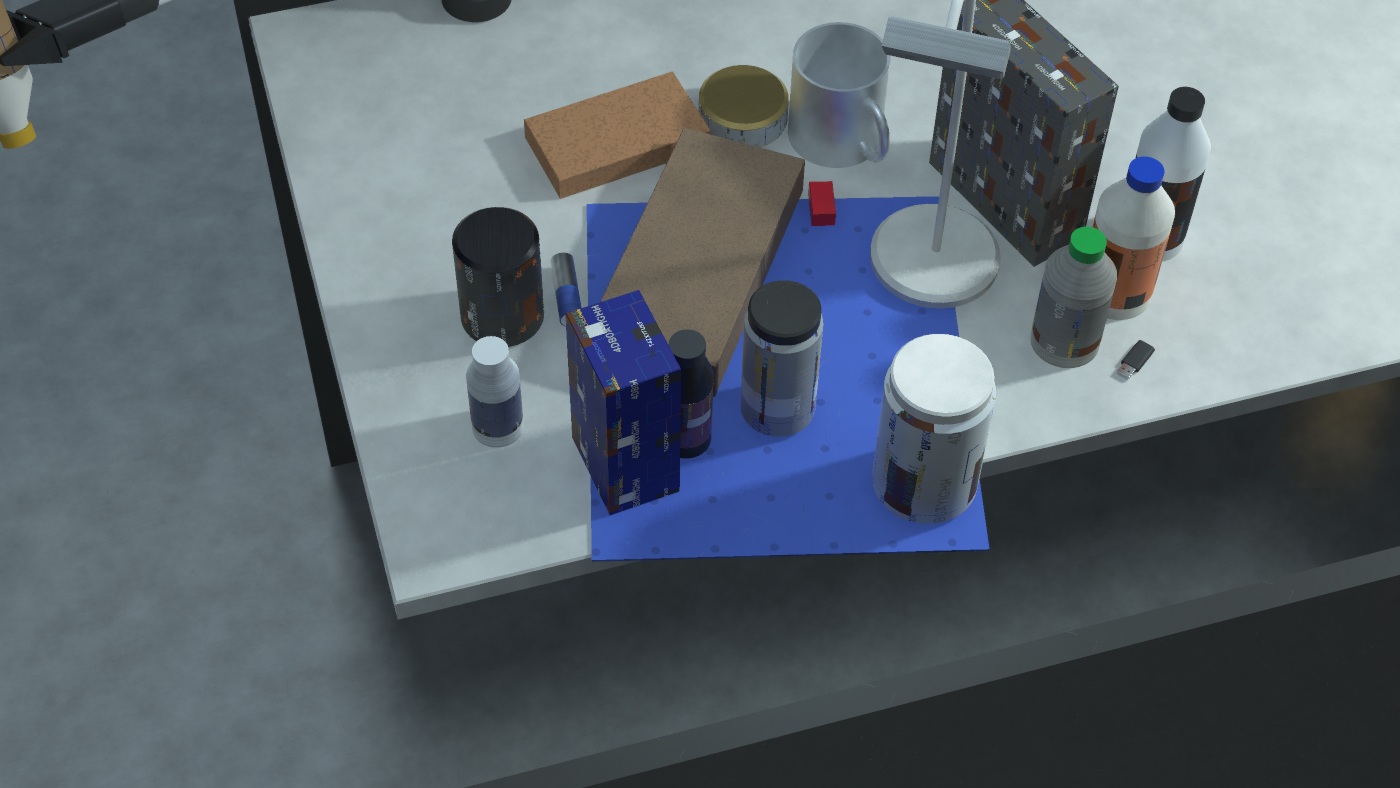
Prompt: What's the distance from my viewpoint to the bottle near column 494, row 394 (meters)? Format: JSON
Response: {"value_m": 1.82}

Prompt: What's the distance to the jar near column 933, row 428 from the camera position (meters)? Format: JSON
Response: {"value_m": 1.73}

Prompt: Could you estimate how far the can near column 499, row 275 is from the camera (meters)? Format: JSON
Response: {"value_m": 1.86}

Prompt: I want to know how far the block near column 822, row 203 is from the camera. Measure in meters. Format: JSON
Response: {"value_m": 2.03}

